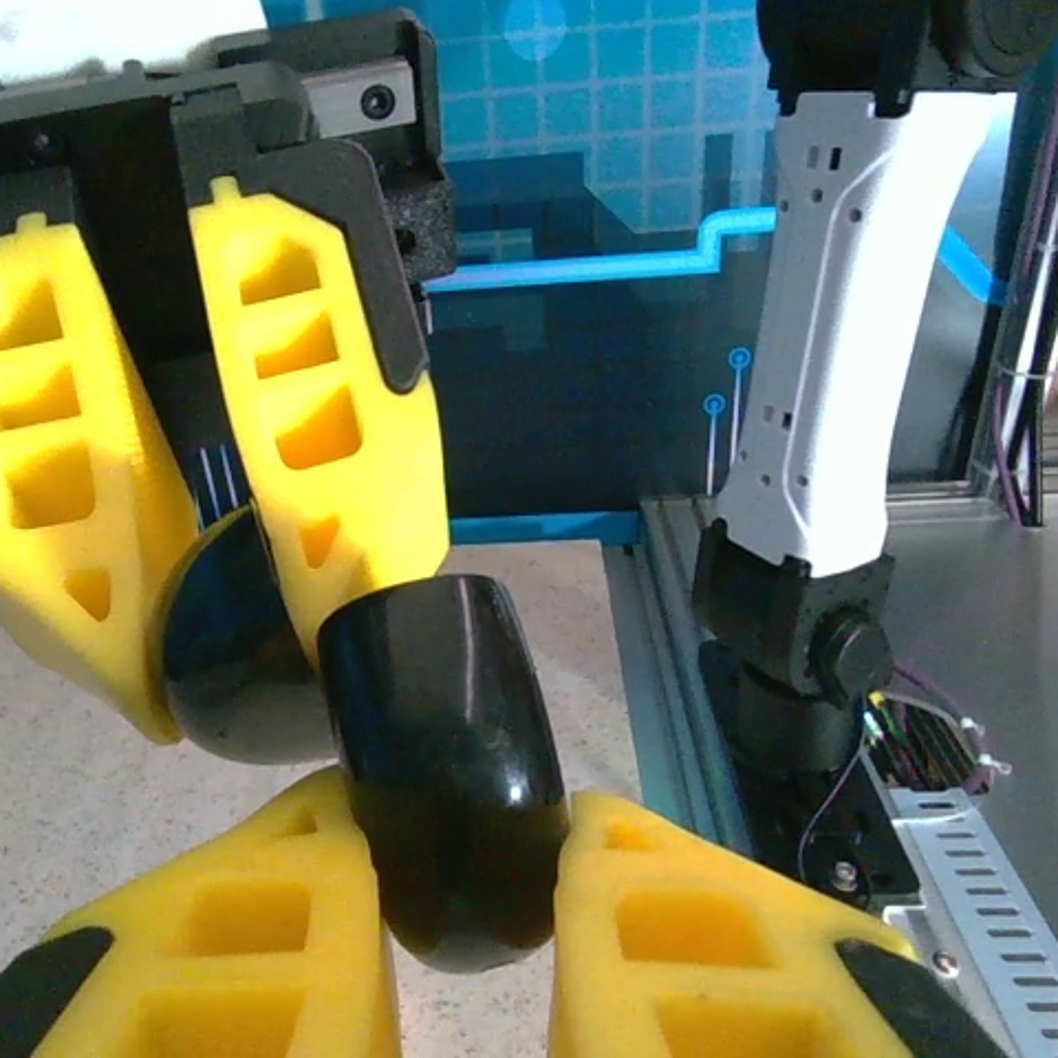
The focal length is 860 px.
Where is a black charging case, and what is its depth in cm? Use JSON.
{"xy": [441, 796], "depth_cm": 7.1}
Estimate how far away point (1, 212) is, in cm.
11.3
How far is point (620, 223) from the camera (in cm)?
65.3
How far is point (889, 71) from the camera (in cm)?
29.3
